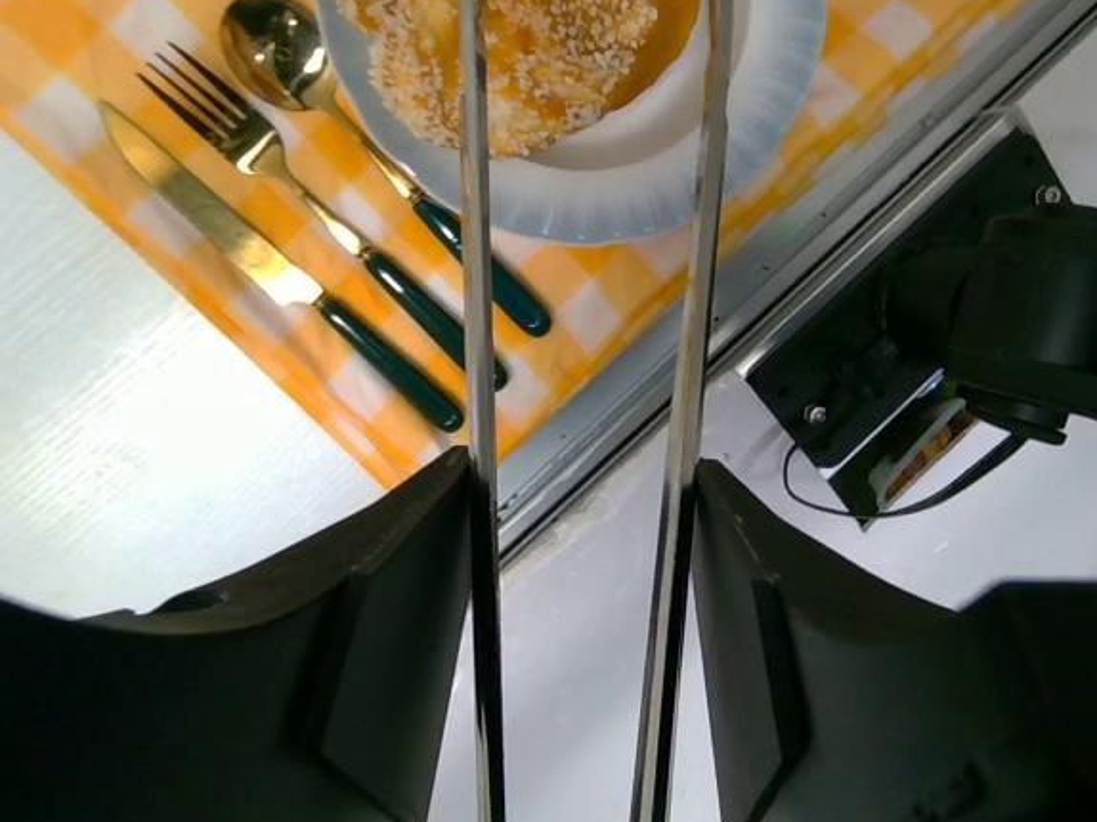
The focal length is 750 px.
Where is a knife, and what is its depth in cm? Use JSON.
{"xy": [172, 180], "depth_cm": 31.0}
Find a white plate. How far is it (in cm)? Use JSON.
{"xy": [614, 184], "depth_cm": 32.3}
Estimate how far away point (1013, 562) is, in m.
0.452
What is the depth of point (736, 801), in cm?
9.4
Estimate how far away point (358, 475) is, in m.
0.357
